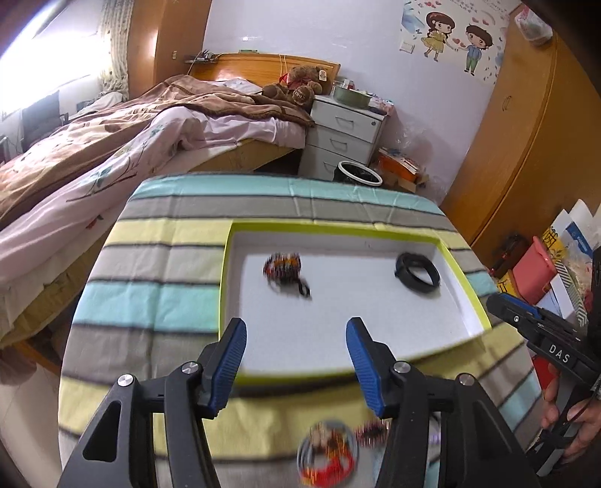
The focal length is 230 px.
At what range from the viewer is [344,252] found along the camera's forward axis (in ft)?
0.871

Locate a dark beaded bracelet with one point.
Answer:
(284,268)

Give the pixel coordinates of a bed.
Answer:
[112, 149]

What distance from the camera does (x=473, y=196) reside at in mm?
902

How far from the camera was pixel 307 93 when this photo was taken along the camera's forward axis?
0.994 m

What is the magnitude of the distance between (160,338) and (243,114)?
988 millimetres

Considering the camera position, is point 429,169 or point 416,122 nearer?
point 416,122

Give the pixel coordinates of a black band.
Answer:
[417,276]

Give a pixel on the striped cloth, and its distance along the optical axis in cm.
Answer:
(150,300), 17.2 cm

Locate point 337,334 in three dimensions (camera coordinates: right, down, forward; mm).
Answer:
(35, 62, 192)

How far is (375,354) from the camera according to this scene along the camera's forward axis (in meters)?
0.084

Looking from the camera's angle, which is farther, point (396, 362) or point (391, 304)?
point (391, 304)

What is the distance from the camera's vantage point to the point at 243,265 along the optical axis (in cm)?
22.5

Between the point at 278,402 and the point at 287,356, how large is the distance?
39 millimetres

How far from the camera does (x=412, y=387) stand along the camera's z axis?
2.48 inches

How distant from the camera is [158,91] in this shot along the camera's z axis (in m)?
1.231

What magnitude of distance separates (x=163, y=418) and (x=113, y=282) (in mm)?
137

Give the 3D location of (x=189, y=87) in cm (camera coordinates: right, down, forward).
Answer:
(-82.6, -133.2, 122.5)

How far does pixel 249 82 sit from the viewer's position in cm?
138.4

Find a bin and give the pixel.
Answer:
(358, 176)

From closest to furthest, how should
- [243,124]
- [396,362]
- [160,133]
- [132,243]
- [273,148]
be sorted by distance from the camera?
[396,362]
[132,243]
[160,133]
[243,124]
[273,148]

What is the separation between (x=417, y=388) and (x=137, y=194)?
0.380 metres
